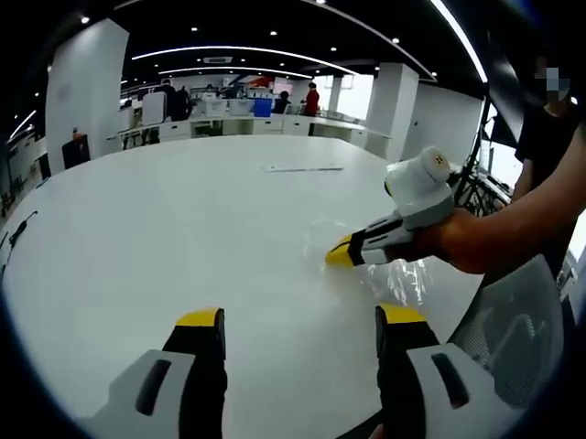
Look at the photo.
camera to the surface at column 380, row 286 distance pls
A. 51.3 centimetres B. 25.4 centimetres C. 103.5 centimetres D. 208.8 centimetres
Answer: B. 25.4 centimetres
camera to the surface at column 262, row 121 distance pls
A. 160.3 centimetres B. 329.5 centimetres C. 472.4 centimetres D. 229.8 centimetres
Answer: D. 229.8 centimetres
camera to the surface at column 321, row 355 distance pls
A. 16.6 centimetres B. 9.2 centimetres C. 54.2 centimetres D. 30.0 centimetres
Answer: A. 16.6 centimetres
camera to the surface at column 316, row 283 distance pls
A. 25.0 centimetres B. 72.6 centimetres C. 42.6 centimetres
Answer: A. 25.0 centimetres
camera to the surface at column 222, row 170 distance pls
A. 53.2 centimetres B. 34.1 centimetres
Answer: A. 53.2 centimetres
camera to the surface at column 163, row 213 distance pls
A. 55.6 centimetres B. 32.2 centimetres
Answer: B. 32.2 centimetres
How far from the camera would you say the surface at column 433, row 323 is?
A. 11.5 centimetres B. 19.7 centimetres
Answer: B. 19.7 centimetres
how far between the surface at column 433, row 323 and the surface at column 316, row 283
A. 31.7 centimetres B. 11.2 centimetres C. 18.9 centimetres D. 6.7 centimetres
Answer: C. 18.9 centimetres
